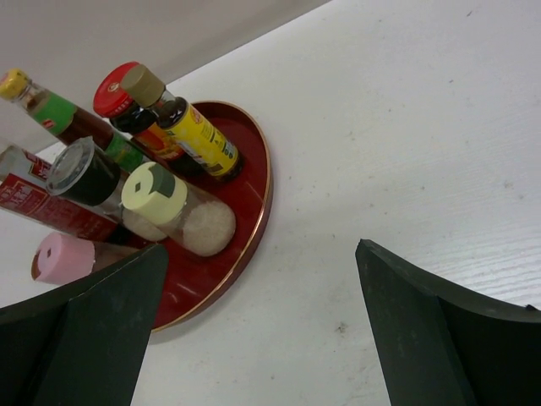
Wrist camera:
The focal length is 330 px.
The true length of the yellow brown-capped bottle located at (199,139), not its pixel size, is 15.0 cm.
Along the camera's viewing axis, the red-lidded jar located at (128,117) is 32.5 cm out.
The camera's distance to the yellow brown-capped bottle located at (199,139) comes out to 33.2 cm.
